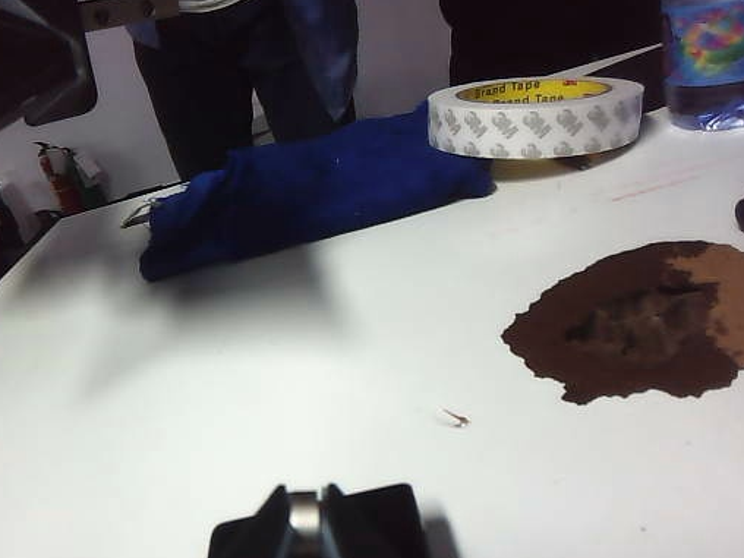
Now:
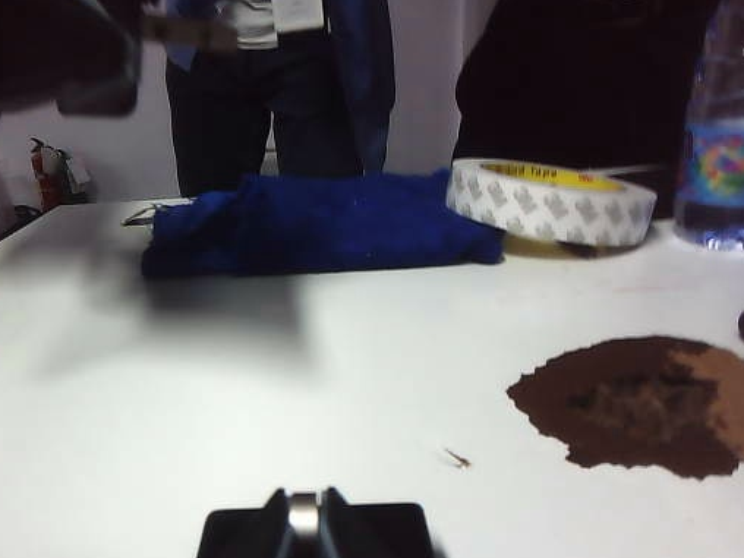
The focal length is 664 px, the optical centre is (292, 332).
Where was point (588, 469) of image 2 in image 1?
[584, 406]
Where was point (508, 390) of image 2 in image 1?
[503, 334]
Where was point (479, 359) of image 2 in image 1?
[474, 306]
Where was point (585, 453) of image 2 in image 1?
[581, 389]
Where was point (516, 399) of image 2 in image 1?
[511, 342]
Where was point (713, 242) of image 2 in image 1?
[712, 123]
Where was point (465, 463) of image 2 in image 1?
[463, 421]
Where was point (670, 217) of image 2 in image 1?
[663, 106]
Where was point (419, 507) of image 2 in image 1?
[409, 487]
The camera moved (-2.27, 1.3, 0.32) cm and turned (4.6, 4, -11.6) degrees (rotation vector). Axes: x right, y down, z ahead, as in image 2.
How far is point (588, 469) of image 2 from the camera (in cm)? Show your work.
Same point in image 1: (584, 406)
Lens distortion: small
Corrected for the turn = (584, 406) rotated by (-4.6, -4, 11.6) degrees = (509, 510)
Parallax in x = 509 - 588 = -79 px
Pixels from centre = 509 - 292 = 217 px
Depth = (focal length × move right - pixels from centre × move ahead) / parallax = (664 × (-2.27) - 217 × 0.32) / (-79) = (-1507.28 - 69.44) / (-79) = -1576.72 / (-79) = 20.0 cm
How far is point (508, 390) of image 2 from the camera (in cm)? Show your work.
Same point in image 1: (503, 334)
Lens distortion: small
Corrected for the turn = (503, 334) rotated by (-4.6, -4, 11.6) degrees = (444, 424)
Parallax in x = 444 - 508 = -64 px
Pixels from centre = 444 - 292 = 152 px
Depth = (focal length × move right - pixels from centre × move ahead) / parallax = (664 × (-2.27) - 152 × 0.32) / (-64) = (-1507.28 - 48.64) / (-64) = -1555.92 / (-64) = 24.3 cm
